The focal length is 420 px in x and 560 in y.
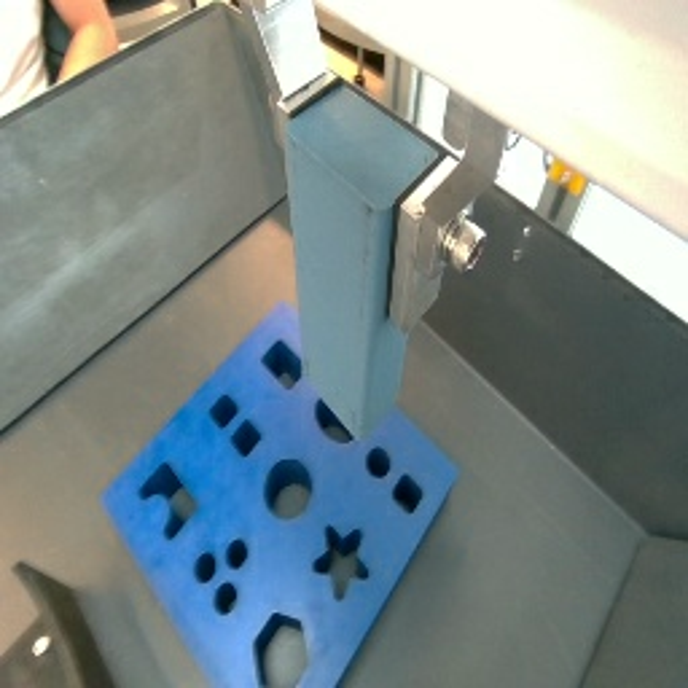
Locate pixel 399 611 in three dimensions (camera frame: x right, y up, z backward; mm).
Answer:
(55, -177, -367)

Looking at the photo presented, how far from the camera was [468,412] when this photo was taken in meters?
0.451

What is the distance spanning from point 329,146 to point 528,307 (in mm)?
345

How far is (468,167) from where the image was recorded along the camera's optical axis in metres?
0.106

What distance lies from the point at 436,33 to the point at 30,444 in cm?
51.6

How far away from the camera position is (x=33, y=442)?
0.444m

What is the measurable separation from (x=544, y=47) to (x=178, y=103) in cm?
55.2

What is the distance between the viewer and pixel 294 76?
122mm

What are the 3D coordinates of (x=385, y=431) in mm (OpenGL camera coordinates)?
(46, -61, -389)

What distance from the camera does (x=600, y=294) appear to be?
0.353 meters

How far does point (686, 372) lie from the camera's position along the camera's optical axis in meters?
0.322

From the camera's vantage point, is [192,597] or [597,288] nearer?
[192,597]

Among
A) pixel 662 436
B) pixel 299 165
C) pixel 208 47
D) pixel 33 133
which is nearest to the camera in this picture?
pixel 299 165

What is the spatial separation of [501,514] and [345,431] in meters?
0.164

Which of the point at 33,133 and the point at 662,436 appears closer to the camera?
the point at 662,436

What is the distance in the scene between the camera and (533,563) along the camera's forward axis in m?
0.382

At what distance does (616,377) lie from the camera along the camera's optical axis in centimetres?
36.3

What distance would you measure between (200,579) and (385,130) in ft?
1.054

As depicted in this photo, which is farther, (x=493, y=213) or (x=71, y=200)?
(x=71, y=200)

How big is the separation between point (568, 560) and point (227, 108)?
55.6cm

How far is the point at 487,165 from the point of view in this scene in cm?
9.9

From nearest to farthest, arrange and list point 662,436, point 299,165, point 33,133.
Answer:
point 299,165, point 662,436, point 33,133

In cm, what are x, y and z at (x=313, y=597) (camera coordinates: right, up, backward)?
(-1.8, -15.0, -32.8)
